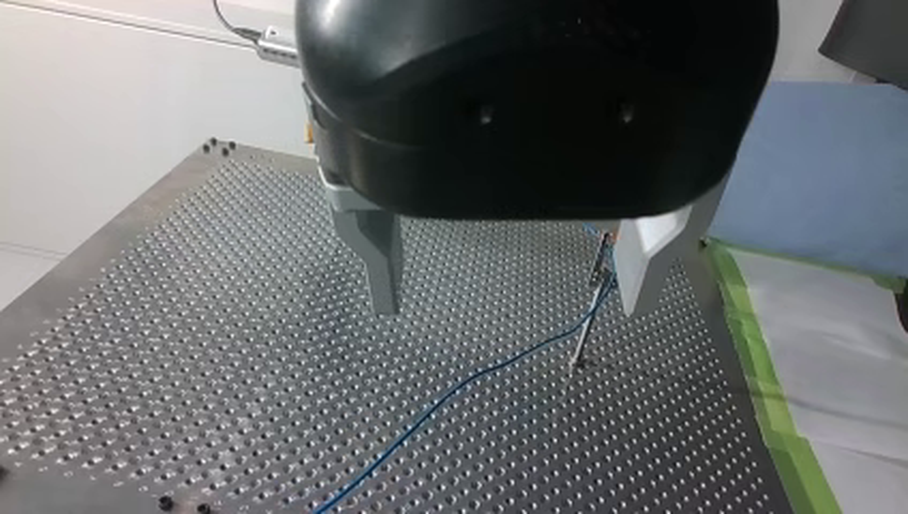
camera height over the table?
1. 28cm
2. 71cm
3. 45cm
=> 3
